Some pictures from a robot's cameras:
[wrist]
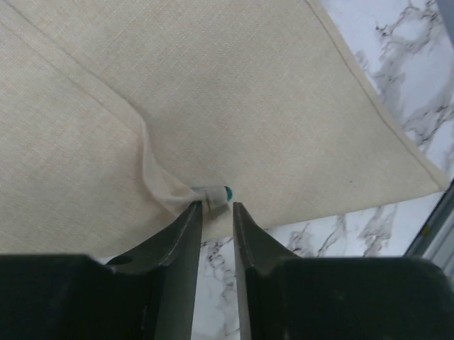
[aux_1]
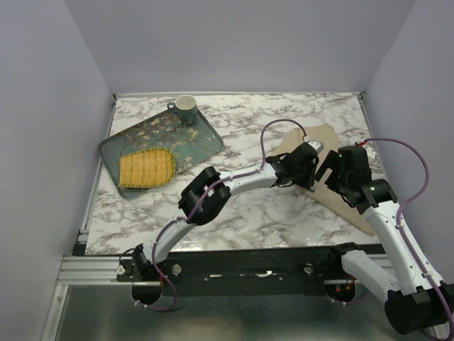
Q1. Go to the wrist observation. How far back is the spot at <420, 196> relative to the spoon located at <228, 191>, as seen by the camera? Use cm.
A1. 10.1

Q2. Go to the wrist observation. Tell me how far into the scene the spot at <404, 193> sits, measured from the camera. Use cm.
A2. 28.2

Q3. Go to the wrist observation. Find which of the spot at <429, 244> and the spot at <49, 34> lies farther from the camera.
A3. spot at <429, 244>

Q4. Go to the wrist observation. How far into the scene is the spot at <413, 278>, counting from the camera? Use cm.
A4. 3.4

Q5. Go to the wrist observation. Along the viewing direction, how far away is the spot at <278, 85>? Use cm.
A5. 20.6

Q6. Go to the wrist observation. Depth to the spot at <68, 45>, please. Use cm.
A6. 14.7

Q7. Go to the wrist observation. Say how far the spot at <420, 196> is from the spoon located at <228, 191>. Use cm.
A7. 22.9

